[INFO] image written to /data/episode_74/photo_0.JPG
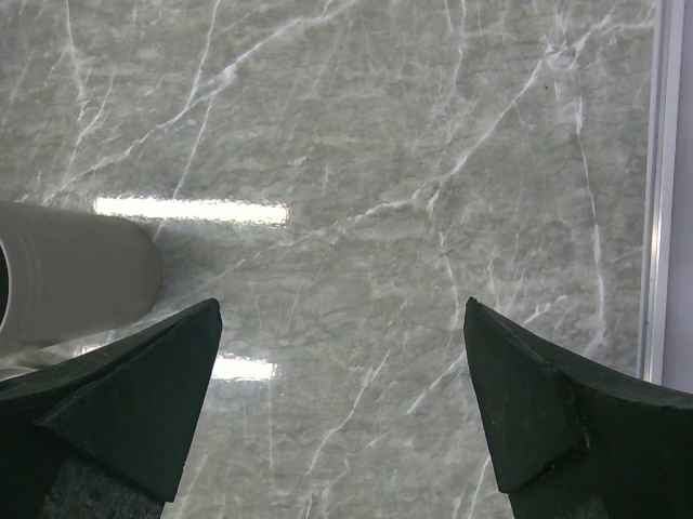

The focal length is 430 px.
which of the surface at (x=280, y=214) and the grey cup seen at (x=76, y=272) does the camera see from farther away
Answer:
surface at (x=280, y=214)
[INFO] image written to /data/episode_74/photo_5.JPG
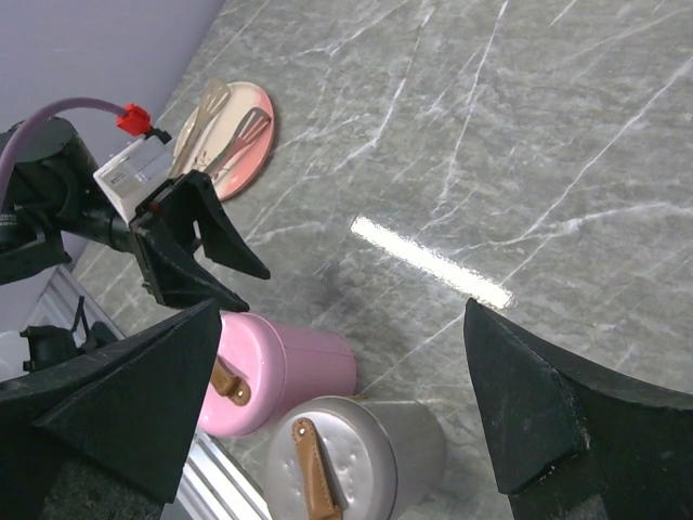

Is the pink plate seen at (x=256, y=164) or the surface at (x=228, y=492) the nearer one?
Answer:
surface at (x=228, y=492)
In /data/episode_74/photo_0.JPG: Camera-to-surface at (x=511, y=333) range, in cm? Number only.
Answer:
10.9
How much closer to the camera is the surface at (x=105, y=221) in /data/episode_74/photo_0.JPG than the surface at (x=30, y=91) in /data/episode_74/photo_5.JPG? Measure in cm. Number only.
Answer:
32.7
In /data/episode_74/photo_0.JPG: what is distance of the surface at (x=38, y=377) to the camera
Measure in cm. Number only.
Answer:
8.2
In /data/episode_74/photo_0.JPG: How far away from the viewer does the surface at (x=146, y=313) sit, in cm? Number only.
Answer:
38.3
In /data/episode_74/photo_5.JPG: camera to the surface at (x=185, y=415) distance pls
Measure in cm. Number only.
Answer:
12.0
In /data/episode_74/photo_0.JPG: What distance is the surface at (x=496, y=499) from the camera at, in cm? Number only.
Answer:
36.5
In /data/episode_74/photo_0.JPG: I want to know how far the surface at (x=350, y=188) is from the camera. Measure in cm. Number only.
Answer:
37.5
